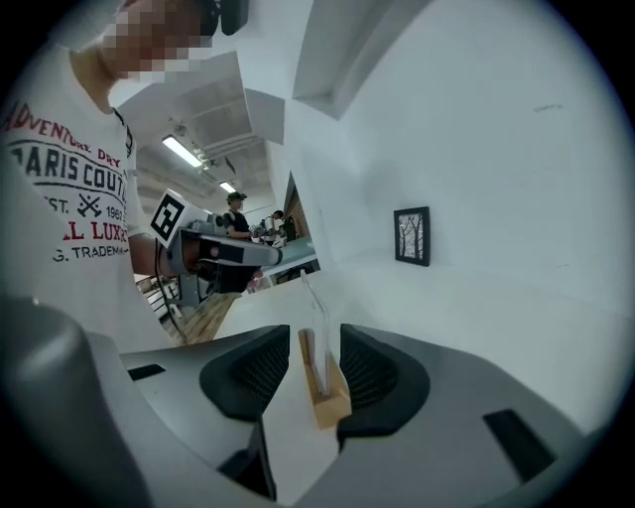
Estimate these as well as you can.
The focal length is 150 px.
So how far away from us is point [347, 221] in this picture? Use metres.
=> Roughly 0.560 metres from the viewpoint.
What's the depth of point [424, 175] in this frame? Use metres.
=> Maybe 0.289 metres.
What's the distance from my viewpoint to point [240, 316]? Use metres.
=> Around 0.381 metres.
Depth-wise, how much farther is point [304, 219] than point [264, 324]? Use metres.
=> The gap is 1.766 metres.
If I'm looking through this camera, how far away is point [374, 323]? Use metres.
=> About 0.237 metres.
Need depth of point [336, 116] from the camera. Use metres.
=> It's roughly 0.487 metres from the lens.
